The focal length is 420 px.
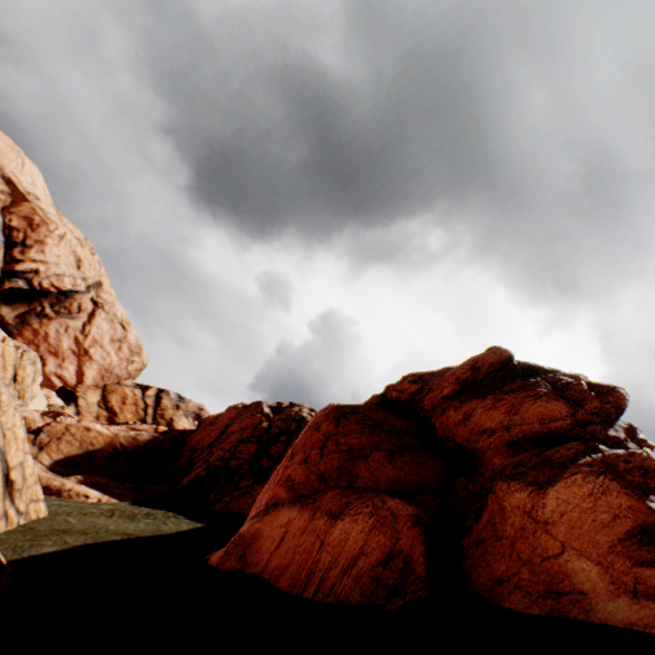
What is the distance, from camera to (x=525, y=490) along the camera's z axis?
8.29 meters

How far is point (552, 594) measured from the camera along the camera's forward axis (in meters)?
7.24

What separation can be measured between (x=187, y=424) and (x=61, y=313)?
2222 centimetres

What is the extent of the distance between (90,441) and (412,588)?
2683cm

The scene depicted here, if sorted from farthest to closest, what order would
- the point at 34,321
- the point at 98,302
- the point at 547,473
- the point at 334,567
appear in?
the point at 98,302 > the point at 34,321 > the point at 334,567 > the point at 547,473

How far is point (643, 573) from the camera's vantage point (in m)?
6.38

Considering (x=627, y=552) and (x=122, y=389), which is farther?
(x=122, y=389)

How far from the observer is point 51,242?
162 feet

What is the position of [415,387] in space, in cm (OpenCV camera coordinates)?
(295, 204, 1400)

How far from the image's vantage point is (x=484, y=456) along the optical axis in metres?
11.1

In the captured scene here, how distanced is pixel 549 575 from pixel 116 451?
29992mm

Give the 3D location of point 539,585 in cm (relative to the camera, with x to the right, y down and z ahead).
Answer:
(382, 465, 748)

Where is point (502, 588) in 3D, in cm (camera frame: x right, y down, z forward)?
(339, 506, 806)

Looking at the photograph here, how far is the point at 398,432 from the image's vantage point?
43.4 feet

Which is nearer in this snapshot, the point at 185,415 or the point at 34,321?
the point at 34,321

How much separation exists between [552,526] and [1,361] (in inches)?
1818

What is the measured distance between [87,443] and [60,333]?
3112 centimetres

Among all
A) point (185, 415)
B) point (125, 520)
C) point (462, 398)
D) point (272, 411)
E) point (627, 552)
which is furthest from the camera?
point (185, 415)

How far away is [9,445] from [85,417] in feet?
130

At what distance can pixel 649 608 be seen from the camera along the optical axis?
20.1ft

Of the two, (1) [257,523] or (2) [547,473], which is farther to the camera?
(1) [257,523]

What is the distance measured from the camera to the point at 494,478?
10399 mm

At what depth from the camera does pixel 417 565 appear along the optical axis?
30.5 feet
